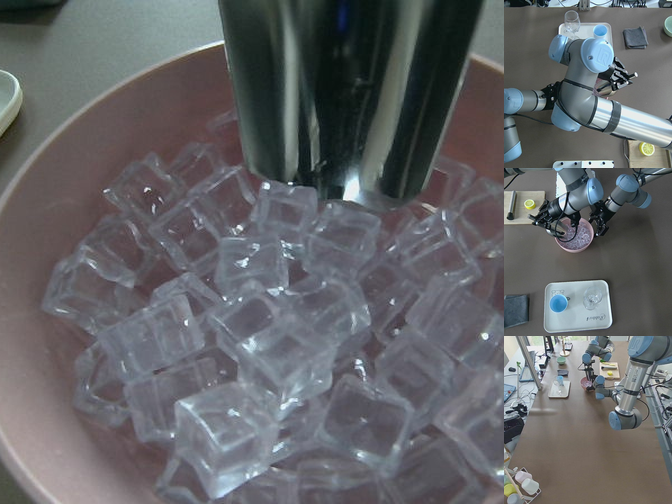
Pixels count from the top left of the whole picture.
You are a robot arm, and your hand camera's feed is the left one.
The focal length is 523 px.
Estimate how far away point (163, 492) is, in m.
0.176
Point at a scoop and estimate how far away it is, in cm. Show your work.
Location: (347, 91)
Edges: (235, 103), (455, 103)
Span in pixels = 455 - 235 = 220 px
Real span ~ 5.3 cm
Depth = focal length * real span / span in pixels = 523 * 5.3 / 220 = 12.6 cm
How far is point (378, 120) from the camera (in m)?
0.122
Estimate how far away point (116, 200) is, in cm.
23.4
